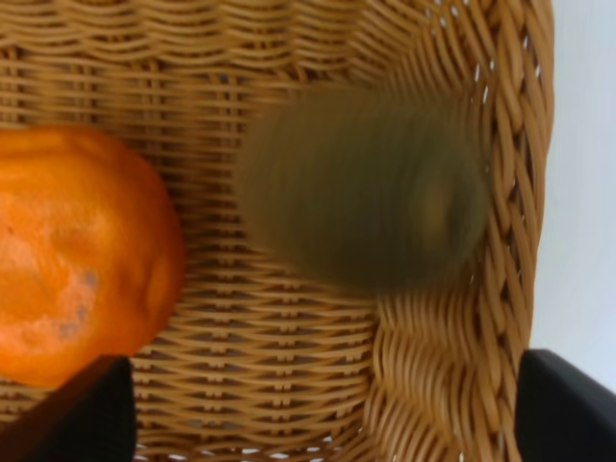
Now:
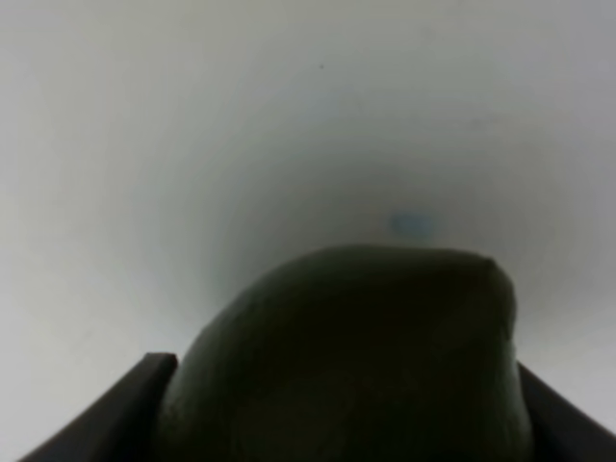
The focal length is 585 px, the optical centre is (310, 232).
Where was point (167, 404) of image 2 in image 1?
on the gripper
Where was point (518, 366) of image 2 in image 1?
on the gripper
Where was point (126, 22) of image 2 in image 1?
out of view
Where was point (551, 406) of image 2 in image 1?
on the gripper
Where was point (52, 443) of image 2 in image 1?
on the gripper
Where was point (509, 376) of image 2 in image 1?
on the gripper
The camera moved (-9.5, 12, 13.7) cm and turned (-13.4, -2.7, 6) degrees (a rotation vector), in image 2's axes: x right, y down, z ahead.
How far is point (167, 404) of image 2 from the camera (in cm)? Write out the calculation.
Same point in image 1: it moves with the camera, so can't triangulate
Depth by eye ≈ 10.0 cm
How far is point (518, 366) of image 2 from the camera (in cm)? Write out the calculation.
Same point in image 1: it moves with the camera, so can't triangulate
Depth by eye ≈ 10.7 cm
